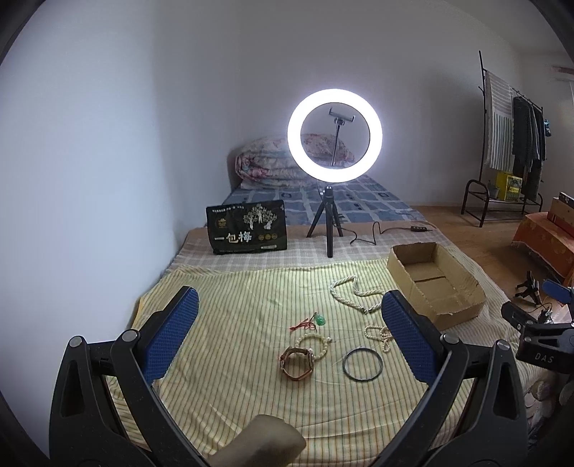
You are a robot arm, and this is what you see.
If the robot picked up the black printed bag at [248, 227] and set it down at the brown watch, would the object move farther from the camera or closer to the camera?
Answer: closer
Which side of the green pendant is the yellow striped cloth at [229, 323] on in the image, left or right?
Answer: left
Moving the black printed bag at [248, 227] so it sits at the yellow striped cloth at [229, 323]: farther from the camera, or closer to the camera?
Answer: closer
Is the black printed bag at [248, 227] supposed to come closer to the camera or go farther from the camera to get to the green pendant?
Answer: closer
